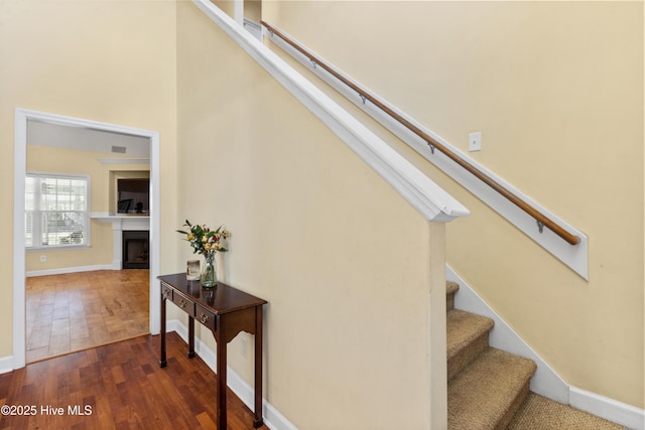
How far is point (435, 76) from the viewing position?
2.24 meters

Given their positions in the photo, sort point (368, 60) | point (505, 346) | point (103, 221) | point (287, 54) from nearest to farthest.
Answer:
point (505, 346) → point (368, 60) → point (287, 54) → point (103, 221)

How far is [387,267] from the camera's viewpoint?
1.11 meters

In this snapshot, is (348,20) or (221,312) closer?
(221,312)

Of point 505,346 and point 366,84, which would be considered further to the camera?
point 366,84

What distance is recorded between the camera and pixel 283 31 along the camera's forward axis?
3.69m

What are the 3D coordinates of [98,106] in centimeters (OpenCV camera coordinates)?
(-204, -99, 275)

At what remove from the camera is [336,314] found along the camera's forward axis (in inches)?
52.2

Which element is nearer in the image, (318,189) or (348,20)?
(318,189)

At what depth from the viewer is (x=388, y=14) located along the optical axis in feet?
8.36

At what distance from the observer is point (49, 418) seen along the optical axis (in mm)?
1812

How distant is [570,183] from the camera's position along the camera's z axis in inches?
65.3

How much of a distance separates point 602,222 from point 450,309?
3.18 feet

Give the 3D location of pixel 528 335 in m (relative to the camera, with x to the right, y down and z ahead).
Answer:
(1.22, 0.72, 1.80)

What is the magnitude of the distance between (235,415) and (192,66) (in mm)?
2863

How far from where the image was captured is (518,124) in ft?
6.03

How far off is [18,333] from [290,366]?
7.67 ft

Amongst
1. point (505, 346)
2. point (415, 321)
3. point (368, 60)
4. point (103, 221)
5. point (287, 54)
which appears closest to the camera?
point (415, 321)

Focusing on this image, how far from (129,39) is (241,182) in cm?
219

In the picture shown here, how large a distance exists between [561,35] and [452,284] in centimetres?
158

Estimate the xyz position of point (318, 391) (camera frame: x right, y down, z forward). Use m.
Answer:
(-0.02, 0.83, 1.42)

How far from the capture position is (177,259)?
3.14 metres

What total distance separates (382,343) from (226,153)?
1697 millimetres
